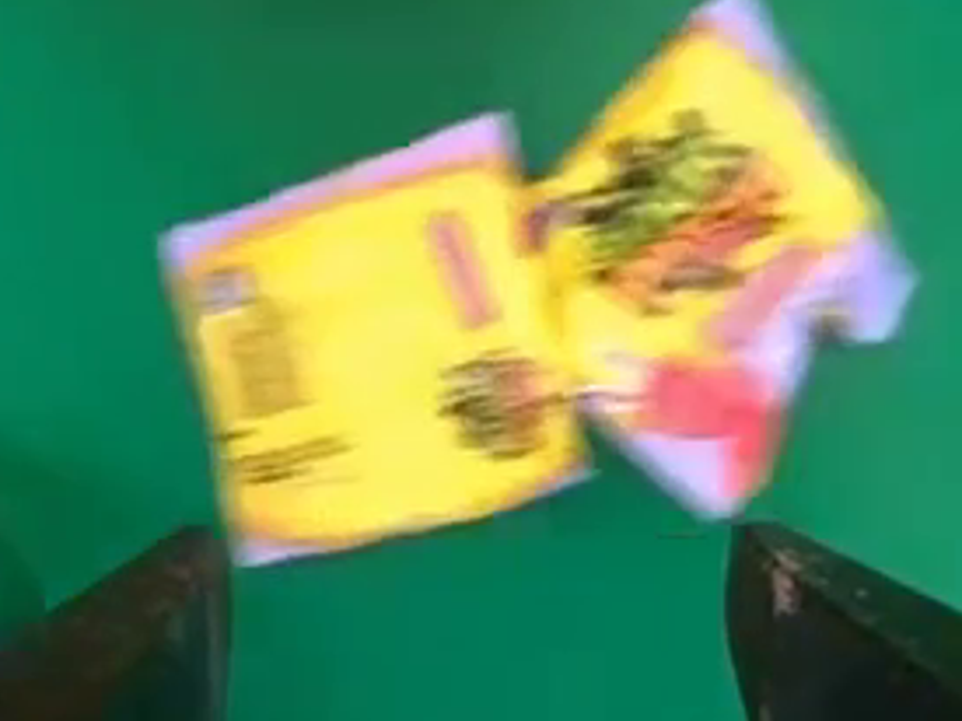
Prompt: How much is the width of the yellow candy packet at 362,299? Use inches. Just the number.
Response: 3.0

